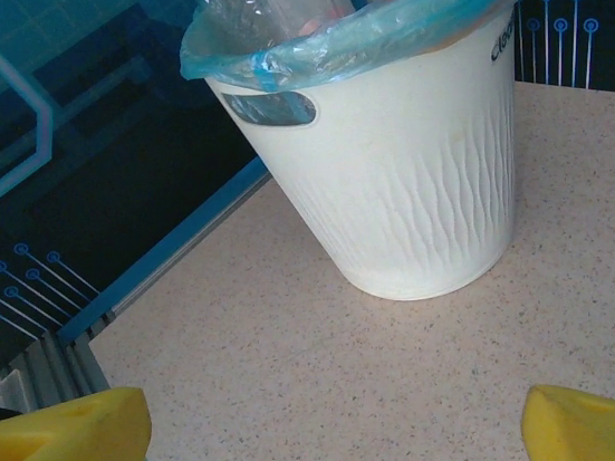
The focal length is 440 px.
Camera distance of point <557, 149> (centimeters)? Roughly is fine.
Its depth is about 52 cm.
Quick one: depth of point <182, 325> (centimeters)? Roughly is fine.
Roughly 58 cm from the viewpoint.
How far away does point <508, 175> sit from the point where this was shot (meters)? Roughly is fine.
0.39 m or so.
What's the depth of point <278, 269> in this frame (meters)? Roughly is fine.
Around 0.58 m.
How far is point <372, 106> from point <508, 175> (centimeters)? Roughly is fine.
I'd say 18 cm.
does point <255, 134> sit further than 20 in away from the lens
No.
